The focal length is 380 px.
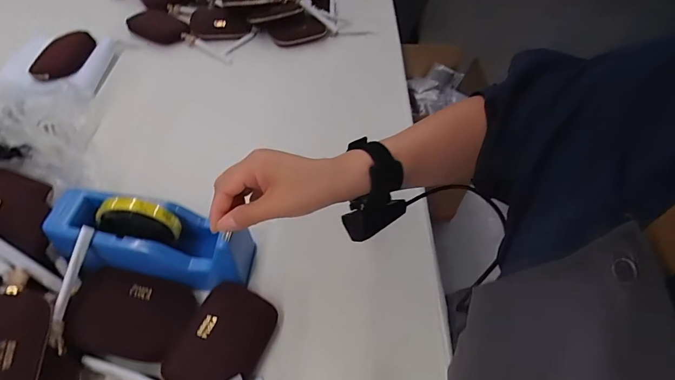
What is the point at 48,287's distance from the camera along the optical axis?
1.259ft

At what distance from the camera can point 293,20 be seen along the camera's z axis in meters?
0.780

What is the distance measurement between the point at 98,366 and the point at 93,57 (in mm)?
544

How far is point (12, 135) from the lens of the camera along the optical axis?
0.526 metres

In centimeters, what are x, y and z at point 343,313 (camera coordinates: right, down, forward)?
(0.7, 15.5, 47.1)

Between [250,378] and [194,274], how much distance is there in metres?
0.126

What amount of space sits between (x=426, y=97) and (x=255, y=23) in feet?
2.615

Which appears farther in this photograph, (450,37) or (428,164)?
(450,37)

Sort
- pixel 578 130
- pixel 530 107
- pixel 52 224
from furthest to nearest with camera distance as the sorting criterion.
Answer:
pixel 52 224 > pixel 530 107 > pixel 578 130

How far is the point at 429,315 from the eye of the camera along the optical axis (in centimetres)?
46.8

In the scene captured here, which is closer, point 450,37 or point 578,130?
point 578,130

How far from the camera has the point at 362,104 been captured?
2.719 ft

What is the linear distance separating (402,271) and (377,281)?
34 mm

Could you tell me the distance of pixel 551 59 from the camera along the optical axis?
14.31 inches

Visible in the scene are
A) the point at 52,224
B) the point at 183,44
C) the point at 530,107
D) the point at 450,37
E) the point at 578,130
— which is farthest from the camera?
the point at 450,37

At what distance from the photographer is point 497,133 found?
0.366m

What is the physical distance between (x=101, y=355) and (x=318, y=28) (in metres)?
0.689

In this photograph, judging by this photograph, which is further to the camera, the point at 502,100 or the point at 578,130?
the point at 502,100

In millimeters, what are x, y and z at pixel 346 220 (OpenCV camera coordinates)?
(9, 32, 396)

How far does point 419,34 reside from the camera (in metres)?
1.405

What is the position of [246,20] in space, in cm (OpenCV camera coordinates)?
(-18.8, -34.9, 77.5)

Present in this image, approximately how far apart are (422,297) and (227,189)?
0.282m

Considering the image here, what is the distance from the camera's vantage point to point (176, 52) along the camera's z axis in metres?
0.771
